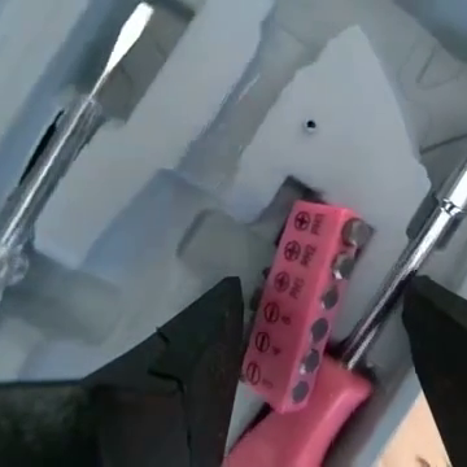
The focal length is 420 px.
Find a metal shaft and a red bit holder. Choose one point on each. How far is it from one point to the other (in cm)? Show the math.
Metal shaft: at (455, 193), depth ≈ 11.1 cm
Red bit holder: at (326, 232), depth ≈ 10.2 cm
Offset in the image plane ≈ 3.7 cm
Depth offset = 11.1 − 10.2 = 0.9 cm
Distance = √(offset in the image plane² + depth offset²) = √(3.7² + 0.9²) = 3.8 cm
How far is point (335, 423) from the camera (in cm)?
10.8
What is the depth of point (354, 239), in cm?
10.2
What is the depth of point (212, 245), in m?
0.114
